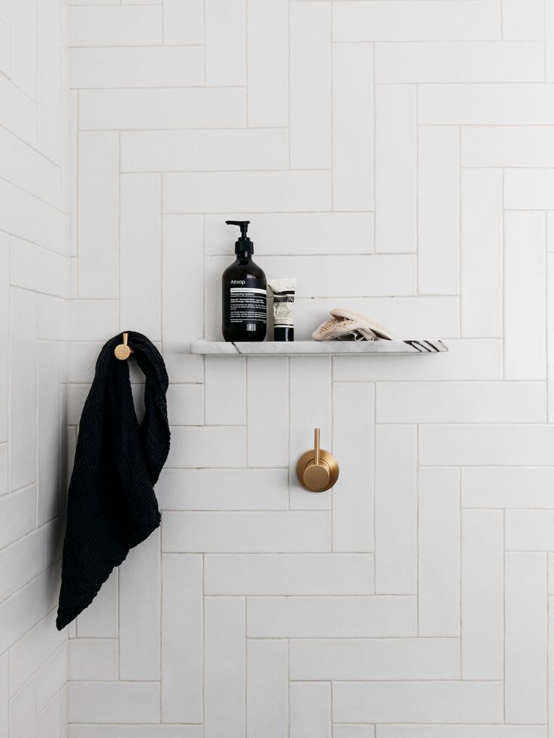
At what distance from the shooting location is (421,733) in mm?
1170

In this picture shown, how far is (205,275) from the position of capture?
3.87 ft

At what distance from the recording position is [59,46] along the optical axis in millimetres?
1134

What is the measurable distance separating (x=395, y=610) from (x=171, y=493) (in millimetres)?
493

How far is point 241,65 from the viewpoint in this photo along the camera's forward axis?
1169 mm

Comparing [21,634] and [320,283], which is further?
[320,283]

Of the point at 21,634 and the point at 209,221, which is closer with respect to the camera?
the point at 21,634

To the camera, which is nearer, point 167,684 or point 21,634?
point 21,634

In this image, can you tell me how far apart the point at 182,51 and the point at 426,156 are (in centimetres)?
52

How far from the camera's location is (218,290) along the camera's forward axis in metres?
1.18

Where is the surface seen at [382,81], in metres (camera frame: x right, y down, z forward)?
(0.20, -0.56, 1.17)

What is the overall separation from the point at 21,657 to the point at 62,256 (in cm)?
71

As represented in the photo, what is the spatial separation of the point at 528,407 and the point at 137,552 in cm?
81

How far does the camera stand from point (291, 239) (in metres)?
1.17

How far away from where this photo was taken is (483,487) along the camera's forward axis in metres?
1.17

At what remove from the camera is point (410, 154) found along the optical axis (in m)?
1.17

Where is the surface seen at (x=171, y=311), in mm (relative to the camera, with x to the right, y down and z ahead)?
(-207, -114, 1181)

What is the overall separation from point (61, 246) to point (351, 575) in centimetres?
85

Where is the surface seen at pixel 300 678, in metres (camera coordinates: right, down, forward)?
(0.05, 0.60, 1.17)

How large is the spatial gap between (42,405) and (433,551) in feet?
2.58

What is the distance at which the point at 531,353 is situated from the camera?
3.82 ft
